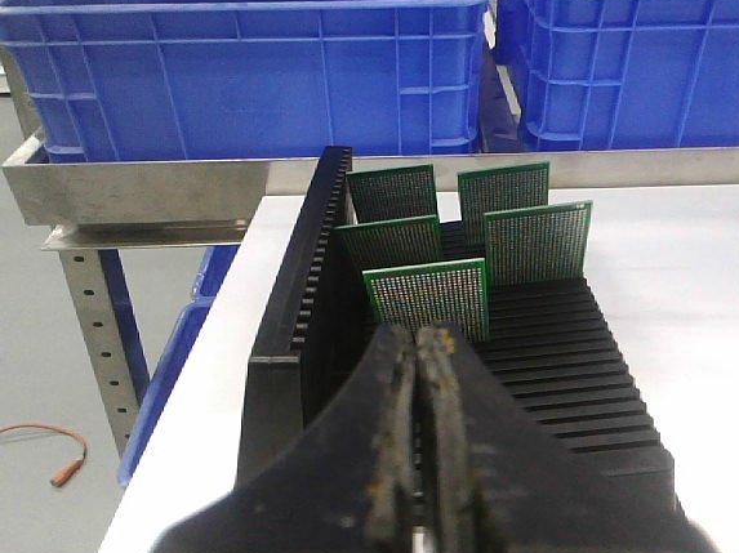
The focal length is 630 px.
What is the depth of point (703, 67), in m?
0.55
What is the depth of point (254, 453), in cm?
24.4
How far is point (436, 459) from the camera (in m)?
0.09
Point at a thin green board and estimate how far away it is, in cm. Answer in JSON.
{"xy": [517, 186], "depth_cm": 40.6}
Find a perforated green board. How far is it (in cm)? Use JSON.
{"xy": [419, 295], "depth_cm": 32.2}
